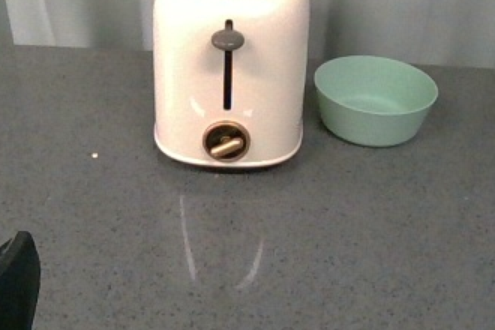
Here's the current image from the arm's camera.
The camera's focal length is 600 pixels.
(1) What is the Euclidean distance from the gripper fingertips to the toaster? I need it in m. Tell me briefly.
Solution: From the end effector fingertips to the toaster it is 0.355m.
